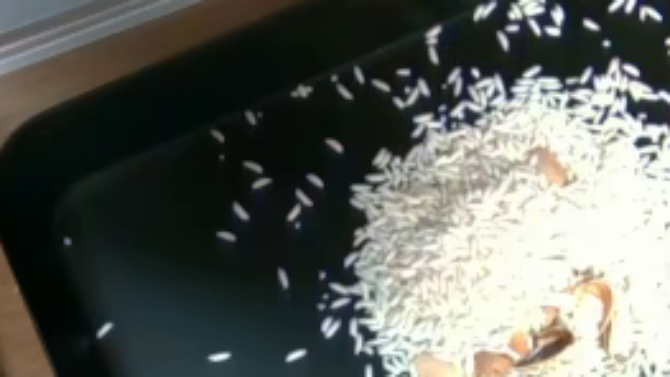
Estimate how far from the lens the point at (54, 47) is.

28 cm

How far from the camera would you say the point at (105, 31) is?

28 cm

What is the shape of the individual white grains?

Small, elongated ovals

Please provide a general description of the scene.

A black tray holds a brightly lit pile of white grains that resemble rice, with some grains scattered loosely to the side. Several orange-brown pieces of an uncertain nature lie among the grains. A brown surface is visible around the edge of the tray, and a light grey object appears in the upper left corner.

Tell me the distance between the camera and the black tray seen at (161, 327).

26 cm

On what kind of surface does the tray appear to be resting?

The tray appears to be resting on a brown surface that resembles wood.

What depth does the camera see the rice seen at (548, 253) at?

27 cm

